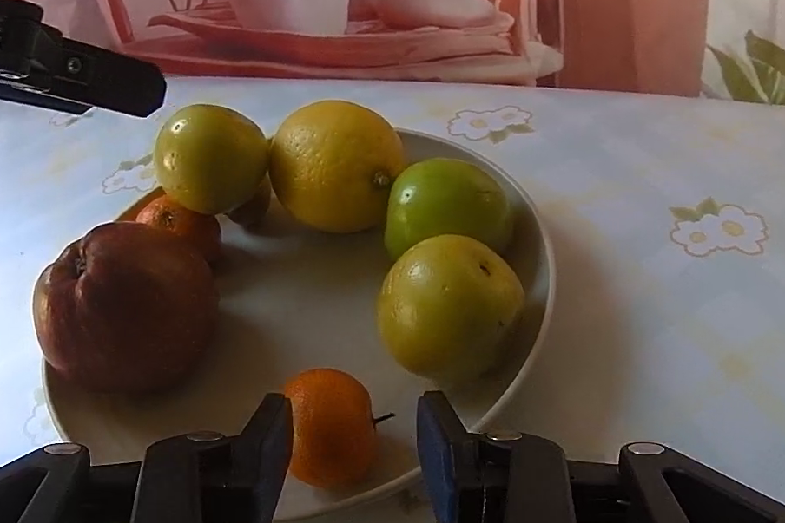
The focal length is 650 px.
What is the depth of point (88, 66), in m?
0.183
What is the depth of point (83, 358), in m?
0.208
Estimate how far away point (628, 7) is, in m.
0.411
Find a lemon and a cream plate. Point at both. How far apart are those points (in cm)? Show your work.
Lemon: at (337, 160), depth ≈ 24.6 cm
Cream plate: at (298, 292), depth ≈ 26.0 cm
Offset in the image plane ≈ 5.4 cm
Depth offset = 26.0 - 24.6 = 1.4 cm
Total distance = √(offset in the image plane² + depth offset²) = √(5.4² + 1.4²) = 5.6 cm
